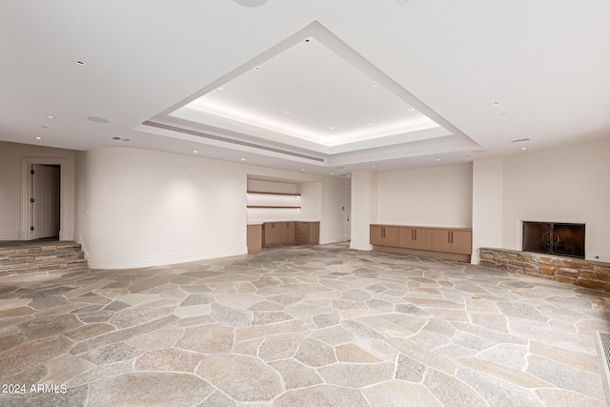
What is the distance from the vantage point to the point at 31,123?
5016mm

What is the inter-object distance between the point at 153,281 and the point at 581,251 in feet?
30.6

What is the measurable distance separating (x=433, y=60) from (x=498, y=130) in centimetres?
323

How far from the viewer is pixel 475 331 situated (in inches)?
139

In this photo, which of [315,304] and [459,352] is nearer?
[459,352]

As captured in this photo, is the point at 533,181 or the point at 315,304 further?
the point at 533,181

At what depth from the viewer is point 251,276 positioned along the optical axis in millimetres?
6145

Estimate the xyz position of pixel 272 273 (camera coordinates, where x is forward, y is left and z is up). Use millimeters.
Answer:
(6500, 766, -1620)

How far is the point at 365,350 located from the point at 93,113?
5269 millimetres

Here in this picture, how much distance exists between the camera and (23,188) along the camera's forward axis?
843 cm

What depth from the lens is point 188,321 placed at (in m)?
3.75

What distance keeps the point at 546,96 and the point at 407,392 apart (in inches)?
158

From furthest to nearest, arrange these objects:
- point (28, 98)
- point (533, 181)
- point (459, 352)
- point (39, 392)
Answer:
point (533, 181), point (28, 98), point (459, 352), point (39, 392)

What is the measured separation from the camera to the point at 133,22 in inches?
89.4

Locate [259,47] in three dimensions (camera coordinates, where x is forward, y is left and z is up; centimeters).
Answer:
(264, 43, 148)

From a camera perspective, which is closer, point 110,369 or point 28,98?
point 110,369

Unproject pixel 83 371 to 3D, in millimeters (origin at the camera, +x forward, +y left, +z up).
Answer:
(2627, 2085, -1578)

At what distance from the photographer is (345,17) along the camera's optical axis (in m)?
2.24

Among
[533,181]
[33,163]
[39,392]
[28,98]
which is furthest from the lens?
[33,163]

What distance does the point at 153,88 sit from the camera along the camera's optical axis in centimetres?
353

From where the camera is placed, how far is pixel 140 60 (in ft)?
9.39

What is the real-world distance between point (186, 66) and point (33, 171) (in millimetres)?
9120

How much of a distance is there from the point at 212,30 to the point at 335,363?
3.28 m
